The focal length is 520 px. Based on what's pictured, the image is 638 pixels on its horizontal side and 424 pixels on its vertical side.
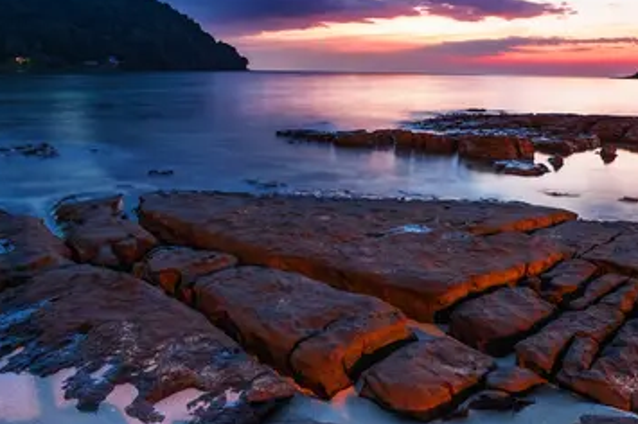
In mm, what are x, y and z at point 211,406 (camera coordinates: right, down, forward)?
(-781, 1437, 4120)

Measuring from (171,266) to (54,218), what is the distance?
18.5 ft

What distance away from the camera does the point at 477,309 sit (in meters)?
5.35

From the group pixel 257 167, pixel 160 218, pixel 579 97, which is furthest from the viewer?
pixel 579 97

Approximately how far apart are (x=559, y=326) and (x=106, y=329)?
4.27 metres

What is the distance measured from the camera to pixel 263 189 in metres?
15.2

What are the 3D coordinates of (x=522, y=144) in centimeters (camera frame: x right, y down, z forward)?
(825, -274, 2016)

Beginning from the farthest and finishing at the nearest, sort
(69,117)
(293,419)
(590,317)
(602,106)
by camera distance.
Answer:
1. (602,106)
2. (69,117)
3. (590,317)
4. (293,419)

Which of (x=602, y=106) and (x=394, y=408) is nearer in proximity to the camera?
(x=394, y=408)

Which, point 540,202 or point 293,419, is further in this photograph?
point 540,202

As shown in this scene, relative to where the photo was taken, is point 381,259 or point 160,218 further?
point 160,218

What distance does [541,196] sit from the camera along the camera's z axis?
13581 mm

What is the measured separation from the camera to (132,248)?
799 centimetres

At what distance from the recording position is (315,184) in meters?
16.1

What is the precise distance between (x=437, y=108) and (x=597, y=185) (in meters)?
39.8

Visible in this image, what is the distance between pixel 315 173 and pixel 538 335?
13506mm

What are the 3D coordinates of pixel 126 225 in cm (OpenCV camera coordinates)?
(-309, 18, 888)

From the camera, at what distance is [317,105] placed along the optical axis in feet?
182

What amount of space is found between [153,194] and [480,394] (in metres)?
8.87

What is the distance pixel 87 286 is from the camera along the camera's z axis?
240 inches

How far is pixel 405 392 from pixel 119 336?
265cm

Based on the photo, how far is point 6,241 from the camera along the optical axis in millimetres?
7975

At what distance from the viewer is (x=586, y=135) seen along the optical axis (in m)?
25.4
